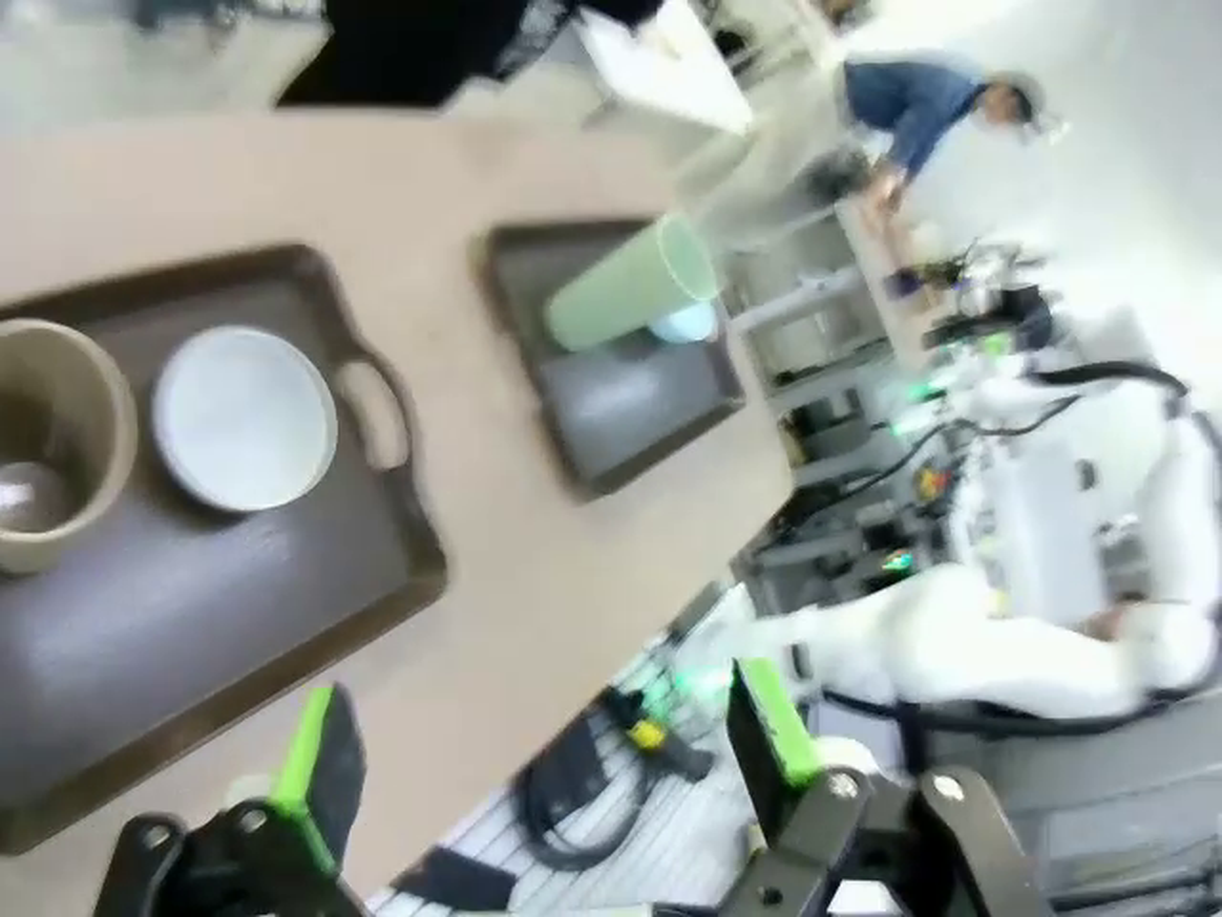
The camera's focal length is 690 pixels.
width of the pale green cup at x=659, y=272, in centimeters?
It measures about 7.5 cm.

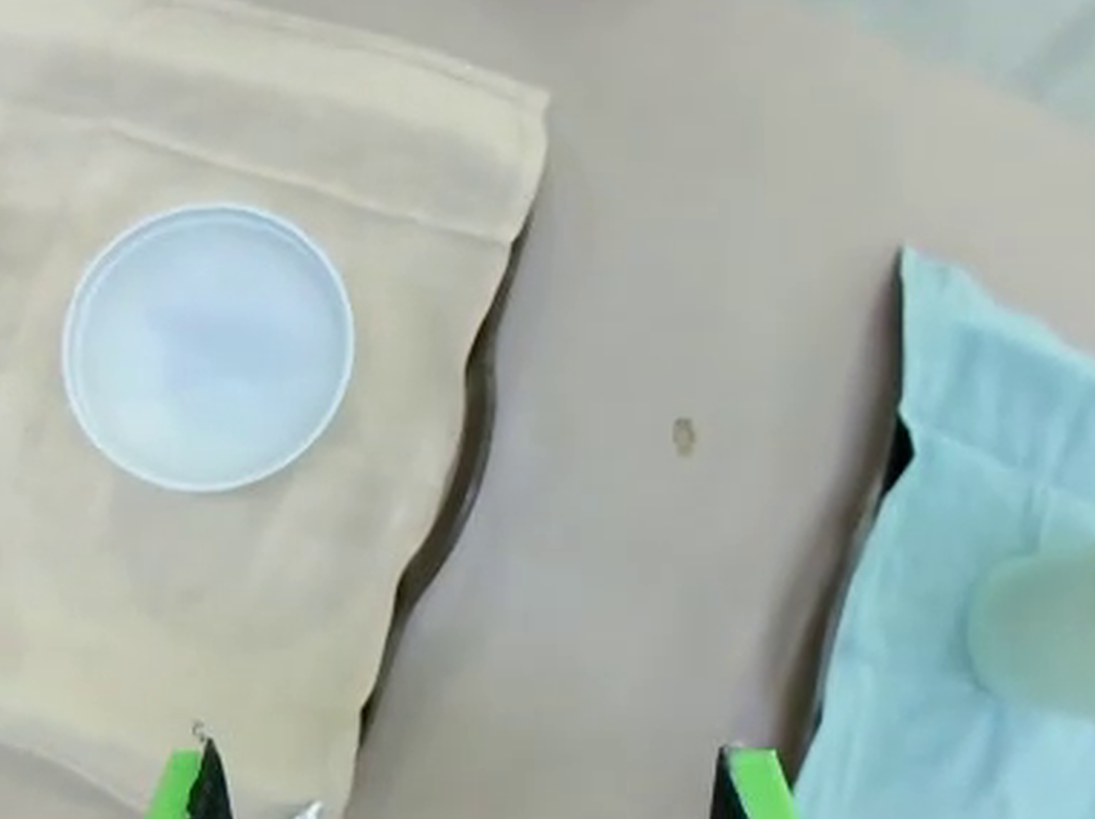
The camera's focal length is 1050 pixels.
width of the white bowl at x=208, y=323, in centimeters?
It measures about 11.9 cm.

